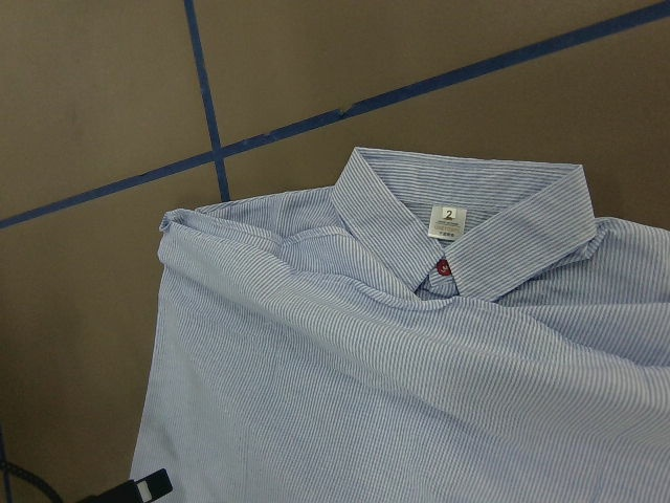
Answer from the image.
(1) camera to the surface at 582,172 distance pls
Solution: Approx. 31.4 centimetres.
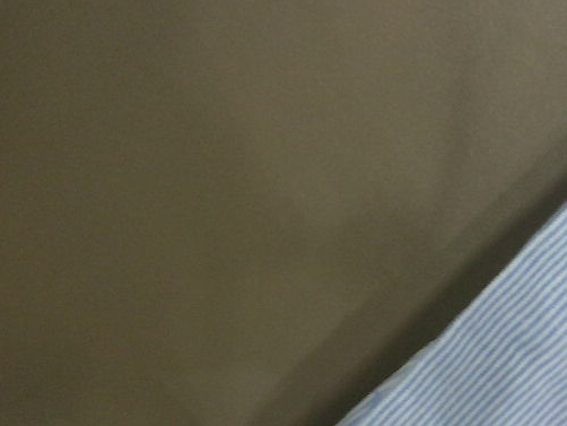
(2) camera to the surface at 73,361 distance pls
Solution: Approx. 15.7 centimetres.
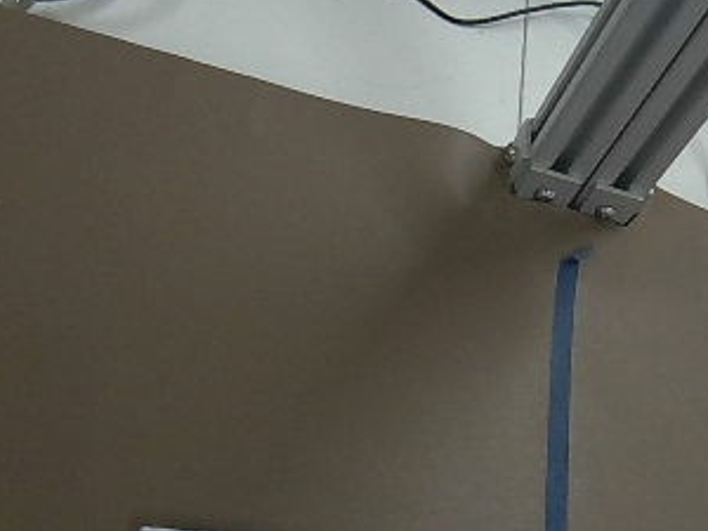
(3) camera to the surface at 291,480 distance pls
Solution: Approx. 43.2 centimetres.
